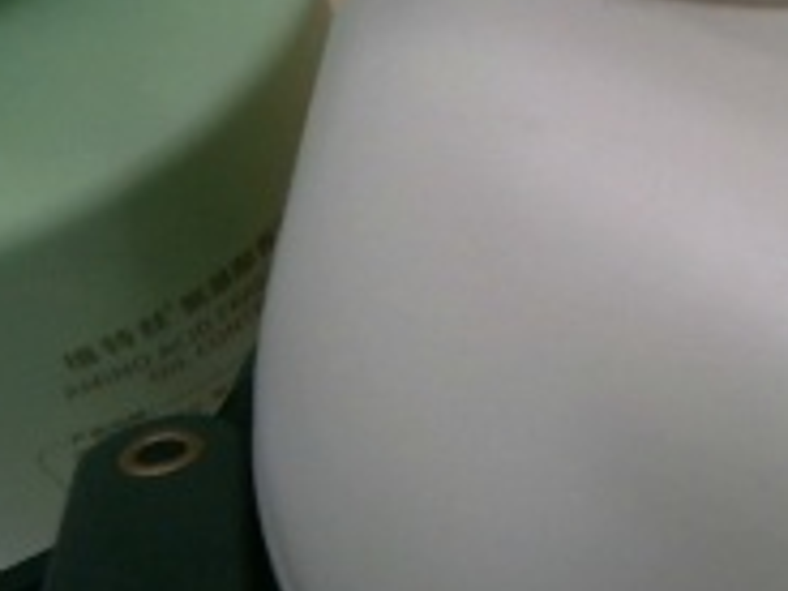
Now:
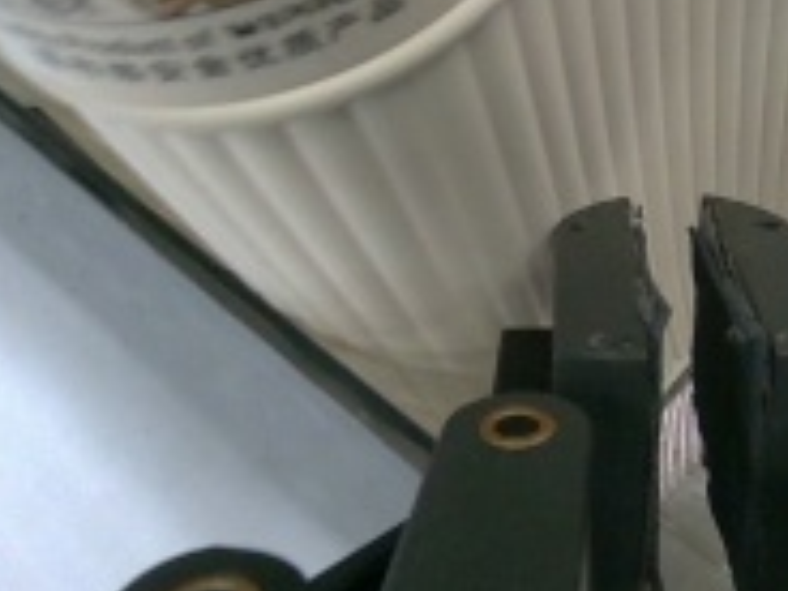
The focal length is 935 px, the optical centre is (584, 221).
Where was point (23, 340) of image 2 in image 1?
out of view
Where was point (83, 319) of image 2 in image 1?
out of view
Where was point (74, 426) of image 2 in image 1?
out of view
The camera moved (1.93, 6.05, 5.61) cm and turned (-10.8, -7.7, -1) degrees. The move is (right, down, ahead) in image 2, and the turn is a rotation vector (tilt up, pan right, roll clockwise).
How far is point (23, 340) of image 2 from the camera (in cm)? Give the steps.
In image 1: out of view, so can't triangulate
Depth ≈ 19.1 cm
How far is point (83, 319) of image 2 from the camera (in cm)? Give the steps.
In image 1: out of view, so can't triangulate
Depth ≈ 19.1 cm
